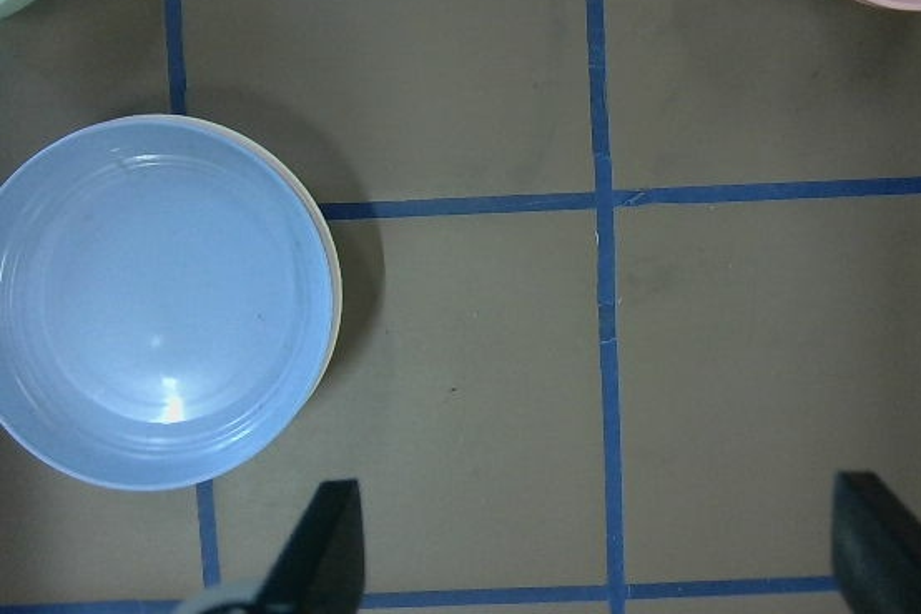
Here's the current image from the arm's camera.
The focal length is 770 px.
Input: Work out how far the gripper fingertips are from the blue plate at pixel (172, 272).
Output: ~37.1 cm
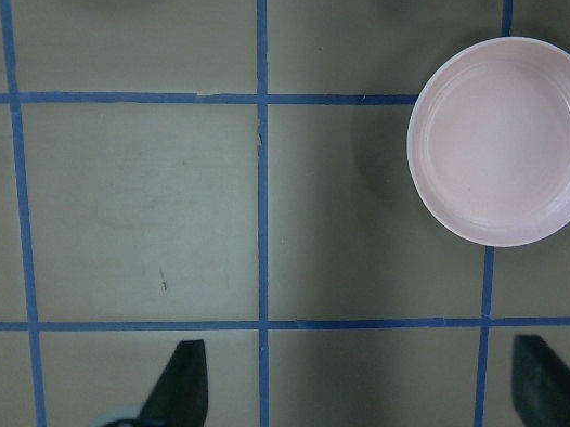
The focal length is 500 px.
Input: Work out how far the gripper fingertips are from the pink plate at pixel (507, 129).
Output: ~40.4 cm
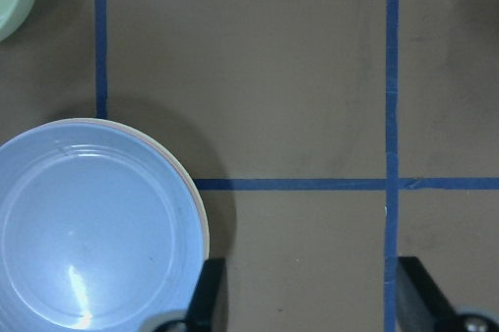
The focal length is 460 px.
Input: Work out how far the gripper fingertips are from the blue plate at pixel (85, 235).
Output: ~29.3 cm
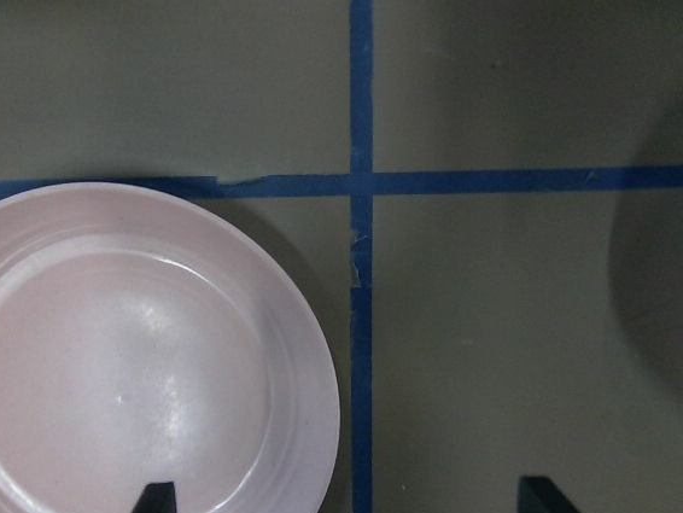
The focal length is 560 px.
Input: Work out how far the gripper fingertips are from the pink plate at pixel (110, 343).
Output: ~13.5 cm
